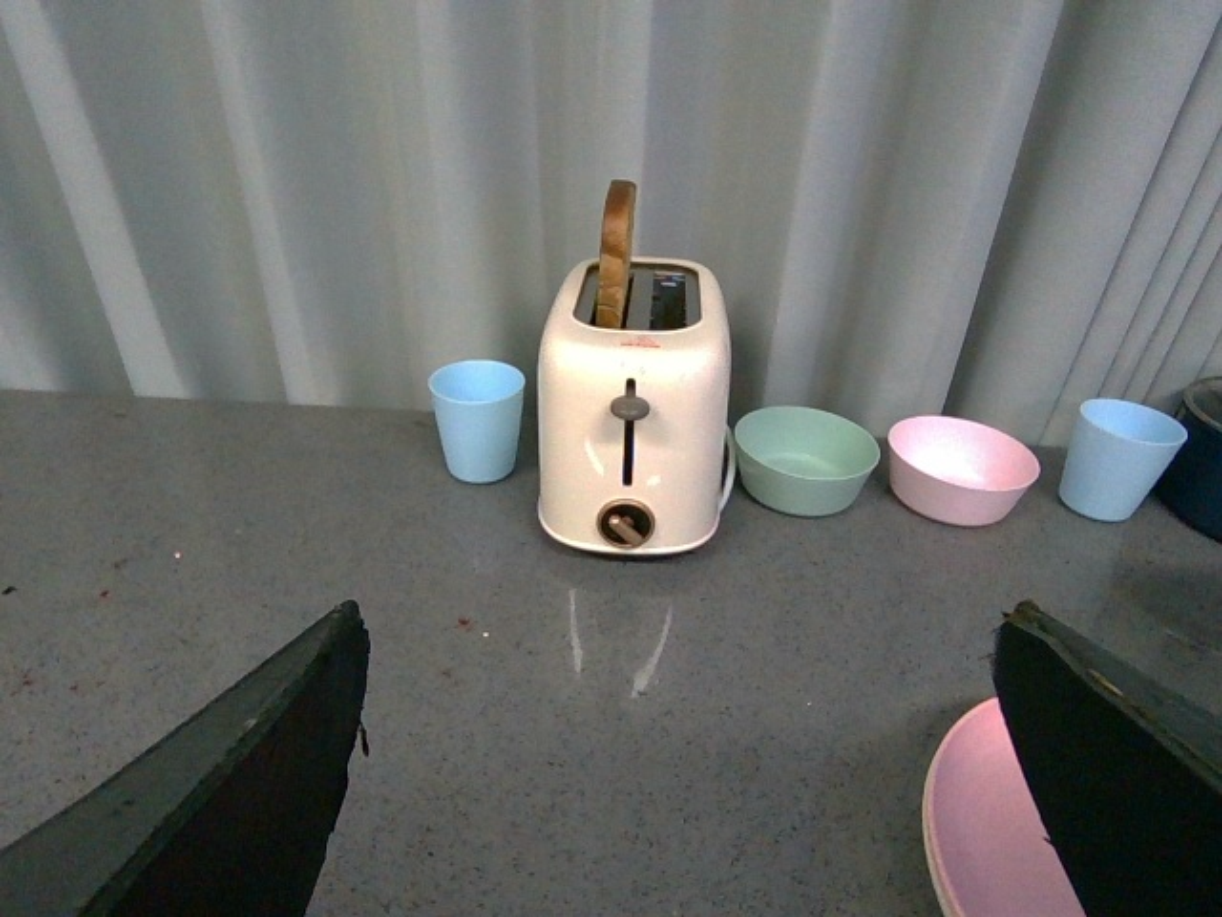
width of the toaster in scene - 4.8 inches
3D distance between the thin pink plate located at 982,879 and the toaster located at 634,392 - 12.3 inches
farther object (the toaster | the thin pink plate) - The toaster
